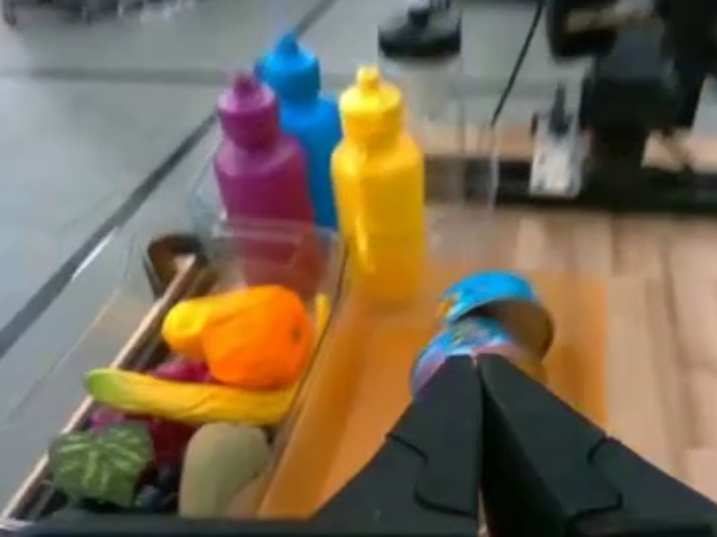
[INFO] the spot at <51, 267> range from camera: 2.2 meters
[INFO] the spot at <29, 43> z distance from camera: 4.0 meters
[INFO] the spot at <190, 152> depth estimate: 2.8 meters
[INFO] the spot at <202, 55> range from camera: 3.6 meters
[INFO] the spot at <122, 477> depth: 0.4 meters
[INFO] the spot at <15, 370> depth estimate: 1.9 meters
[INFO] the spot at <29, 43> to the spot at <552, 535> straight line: 4.6 meters
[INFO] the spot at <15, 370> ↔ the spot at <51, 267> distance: 0.5 meters
